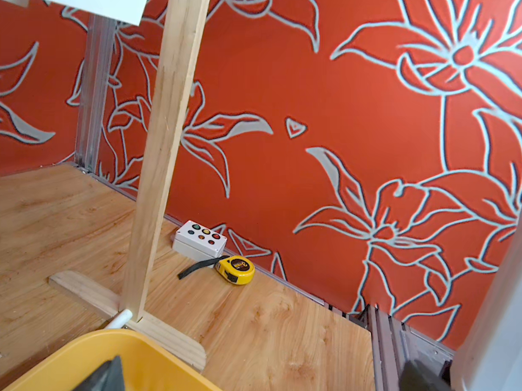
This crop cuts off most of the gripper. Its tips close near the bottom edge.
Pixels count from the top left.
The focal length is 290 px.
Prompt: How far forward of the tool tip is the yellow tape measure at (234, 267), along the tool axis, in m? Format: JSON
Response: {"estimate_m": 0.340}

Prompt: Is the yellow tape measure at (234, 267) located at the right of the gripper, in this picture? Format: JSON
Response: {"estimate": false}

